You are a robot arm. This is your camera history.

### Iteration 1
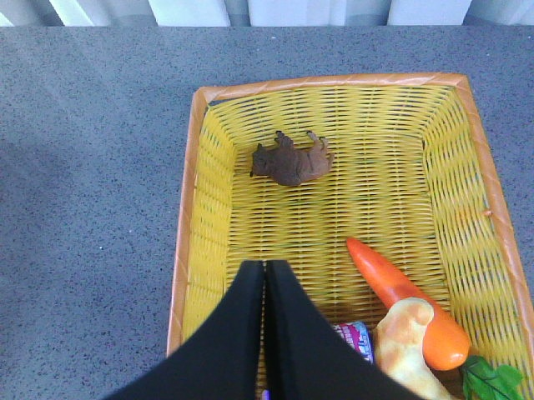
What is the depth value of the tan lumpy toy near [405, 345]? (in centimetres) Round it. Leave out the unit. 33
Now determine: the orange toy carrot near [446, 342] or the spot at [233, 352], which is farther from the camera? orange toy carrot near [446, 342]
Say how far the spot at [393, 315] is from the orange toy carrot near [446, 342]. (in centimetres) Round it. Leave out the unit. 5

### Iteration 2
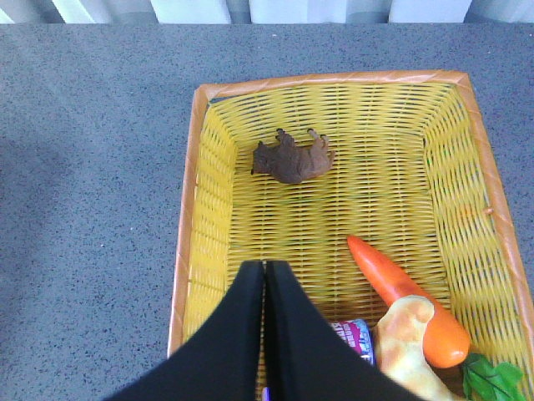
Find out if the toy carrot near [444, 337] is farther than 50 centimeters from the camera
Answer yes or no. no
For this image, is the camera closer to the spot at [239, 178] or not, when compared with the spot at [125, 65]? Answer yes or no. yes
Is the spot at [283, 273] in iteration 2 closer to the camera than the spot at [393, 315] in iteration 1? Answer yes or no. yes

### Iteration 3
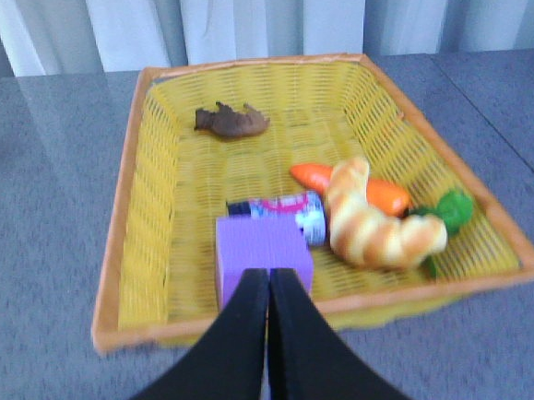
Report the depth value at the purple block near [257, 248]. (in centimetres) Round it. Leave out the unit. 31
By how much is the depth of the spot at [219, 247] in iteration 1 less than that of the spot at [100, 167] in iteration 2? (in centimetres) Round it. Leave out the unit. 7
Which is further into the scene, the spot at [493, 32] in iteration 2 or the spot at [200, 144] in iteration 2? spot at [493, 32] in iteration 2

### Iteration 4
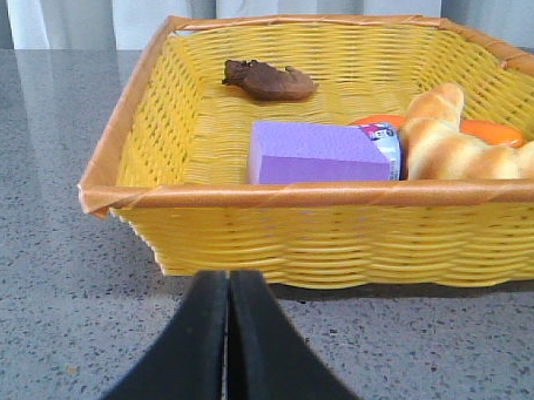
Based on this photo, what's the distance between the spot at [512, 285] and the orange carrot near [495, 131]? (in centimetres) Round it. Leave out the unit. 10
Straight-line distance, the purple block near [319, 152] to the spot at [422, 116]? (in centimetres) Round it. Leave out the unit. 11
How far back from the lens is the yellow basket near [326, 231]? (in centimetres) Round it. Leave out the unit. 25
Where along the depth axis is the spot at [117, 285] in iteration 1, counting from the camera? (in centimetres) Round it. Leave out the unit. 43
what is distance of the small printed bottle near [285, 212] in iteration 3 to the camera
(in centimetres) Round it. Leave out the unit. 37
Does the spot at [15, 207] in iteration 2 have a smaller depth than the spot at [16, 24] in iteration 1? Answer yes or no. yes
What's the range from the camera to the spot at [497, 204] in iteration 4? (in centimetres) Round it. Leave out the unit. 24
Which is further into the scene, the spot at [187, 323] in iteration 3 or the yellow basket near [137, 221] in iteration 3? yellow basket near [137, 221] in iteration 3
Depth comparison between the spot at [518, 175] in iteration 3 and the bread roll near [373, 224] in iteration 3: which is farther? spot at [518, 175] in iteration 3
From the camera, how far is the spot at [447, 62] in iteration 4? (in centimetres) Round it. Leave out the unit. 54
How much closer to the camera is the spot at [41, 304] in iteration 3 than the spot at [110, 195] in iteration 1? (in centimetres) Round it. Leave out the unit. 10
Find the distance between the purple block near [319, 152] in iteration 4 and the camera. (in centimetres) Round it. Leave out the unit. 27
